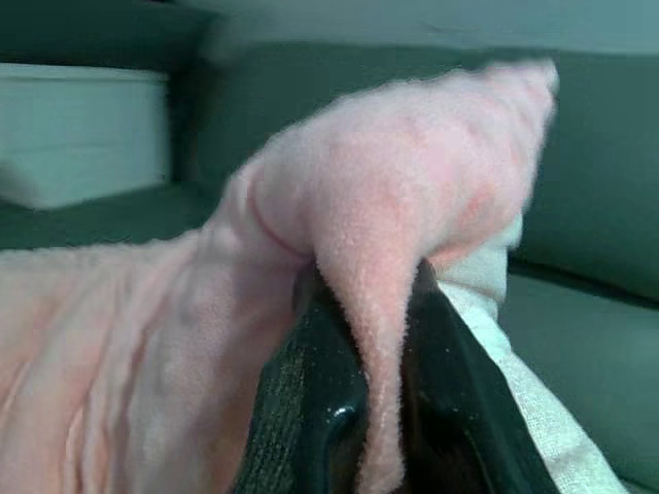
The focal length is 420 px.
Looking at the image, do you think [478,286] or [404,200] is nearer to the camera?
[404,200]

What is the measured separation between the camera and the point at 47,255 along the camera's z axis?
0.215 m

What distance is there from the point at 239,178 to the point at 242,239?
1.8 centimetres

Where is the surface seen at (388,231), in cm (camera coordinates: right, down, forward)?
(1.0, -0.2, 7.0)

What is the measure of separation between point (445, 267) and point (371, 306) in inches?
1.94

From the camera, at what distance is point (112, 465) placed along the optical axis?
12.8 cm

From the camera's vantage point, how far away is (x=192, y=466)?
3.89 inches

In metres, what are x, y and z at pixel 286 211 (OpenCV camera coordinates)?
(-0.010, -0.007, 0.093)

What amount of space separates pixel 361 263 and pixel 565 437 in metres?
0.071

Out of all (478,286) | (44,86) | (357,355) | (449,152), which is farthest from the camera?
(44,86)

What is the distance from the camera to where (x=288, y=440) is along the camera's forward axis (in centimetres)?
5.4

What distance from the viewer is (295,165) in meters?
0.094

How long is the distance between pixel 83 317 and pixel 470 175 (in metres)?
0.172

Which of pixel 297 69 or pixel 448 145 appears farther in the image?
pixel 297 69

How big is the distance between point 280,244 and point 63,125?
99.0 centimetres

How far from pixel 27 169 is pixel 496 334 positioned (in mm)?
1011

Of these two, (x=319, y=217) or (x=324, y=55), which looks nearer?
(x=319, y=217)

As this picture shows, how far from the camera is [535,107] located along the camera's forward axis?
14.0 centimetres

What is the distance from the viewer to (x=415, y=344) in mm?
63

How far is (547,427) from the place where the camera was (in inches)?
3.74

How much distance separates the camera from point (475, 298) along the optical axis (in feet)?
0.413

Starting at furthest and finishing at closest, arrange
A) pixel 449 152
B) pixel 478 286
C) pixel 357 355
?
pixel 478 286
pixel 449 152
pixel 357 355

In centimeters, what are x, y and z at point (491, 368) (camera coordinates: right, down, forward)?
(2.4, 1.9, 6.3)
